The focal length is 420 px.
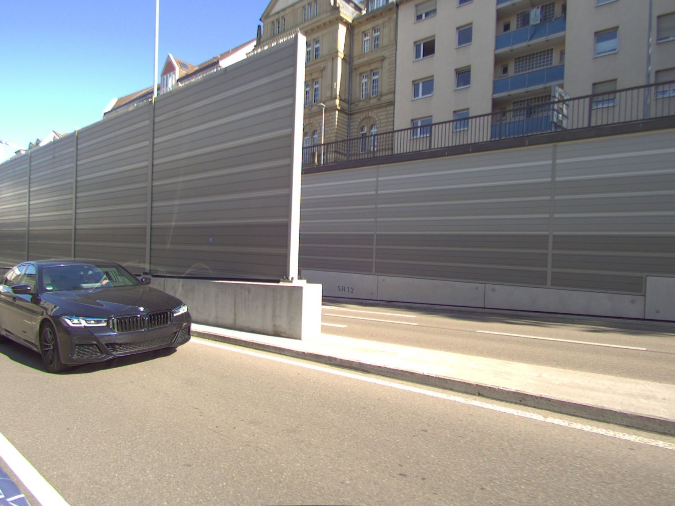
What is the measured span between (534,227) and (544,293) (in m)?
1.86

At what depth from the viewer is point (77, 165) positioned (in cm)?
1299

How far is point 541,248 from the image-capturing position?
12524 mm

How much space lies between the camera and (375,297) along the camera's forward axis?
631 inches

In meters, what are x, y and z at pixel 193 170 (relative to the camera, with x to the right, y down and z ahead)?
(-3.09, -1.71, 8.87)

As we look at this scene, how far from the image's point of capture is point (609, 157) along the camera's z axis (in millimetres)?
11590

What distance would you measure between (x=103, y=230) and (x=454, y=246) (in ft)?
35.5

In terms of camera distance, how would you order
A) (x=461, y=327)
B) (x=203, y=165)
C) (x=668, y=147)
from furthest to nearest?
(x=668, y=147) → (x=461, y=327) → (x=203, y=165)

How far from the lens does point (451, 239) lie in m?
14.2

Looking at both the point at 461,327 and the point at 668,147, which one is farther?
the point at 668,147

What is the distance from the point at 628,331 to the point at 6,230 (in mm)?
23207

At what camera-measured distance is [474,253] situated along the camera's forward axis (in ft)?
45.1

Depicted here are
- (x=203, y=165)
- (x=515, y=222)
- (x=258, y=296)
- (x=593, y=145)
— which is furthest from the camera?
(x=515, y=222)

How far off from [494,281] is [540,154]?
3857mm

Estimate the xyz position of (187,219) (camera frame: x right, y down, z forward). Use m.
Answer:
(-3.27, -0.72, 8.97)

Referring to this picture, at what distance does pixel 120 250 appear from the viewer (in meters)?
10.9

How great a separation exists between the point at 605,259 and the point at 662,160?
2.67m

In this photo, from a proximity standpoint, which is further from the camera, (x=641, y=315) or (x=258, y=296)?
(x=641, y=315)

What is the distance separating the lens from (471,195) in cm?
1383

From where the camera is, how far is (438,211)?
1450 cm

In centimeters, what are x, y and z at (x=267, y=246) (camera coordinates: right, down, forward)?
(-124, -10, 738)

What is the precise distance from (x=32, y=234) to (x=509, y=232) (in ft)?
56.7

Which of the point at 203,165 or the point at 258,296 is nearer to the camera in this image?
the point at 258,296
